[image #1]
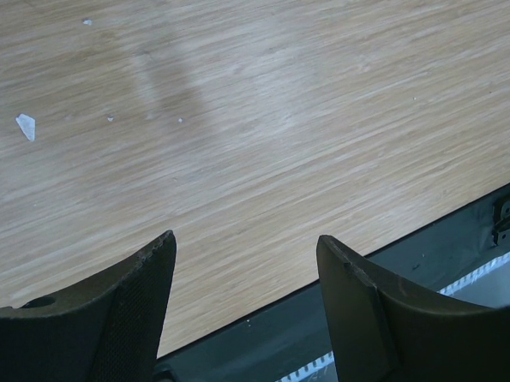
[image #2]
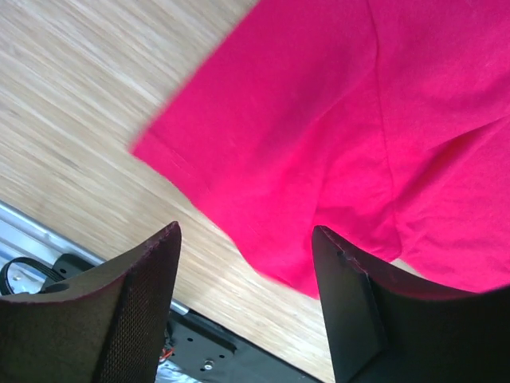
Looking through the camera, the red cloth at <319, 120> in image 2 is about one hundred ninety-three millimetres away.
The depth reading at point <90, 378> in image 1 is sixty-eight millimetres.
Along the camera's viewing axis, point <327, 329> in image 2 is one hundred twenty-three millimetres out.
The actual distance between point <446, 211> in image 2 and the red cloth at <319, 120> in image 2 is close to one hundred thirteen millimetres.
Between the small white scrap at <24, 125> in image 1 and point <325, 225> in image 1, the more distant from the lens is point <325, 225> in image 1.
